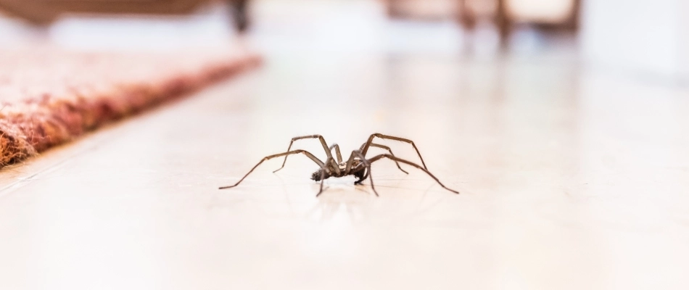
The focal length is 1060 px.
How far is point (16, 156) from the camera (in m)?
0.32
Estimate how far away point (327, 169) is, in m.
0.28
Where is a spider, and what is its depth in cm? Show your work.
Pixel: (350, 165)
Endpoints: (222, 187), (457, 191)
Span in the image = √((457 − 222)² + (191 − 187)²) = 235 px
Real span ≈ 6.3 cm
Distance from the camera = focal length × real span / span in the image = 1060 × 6.3 / 235 = 28.4 cm
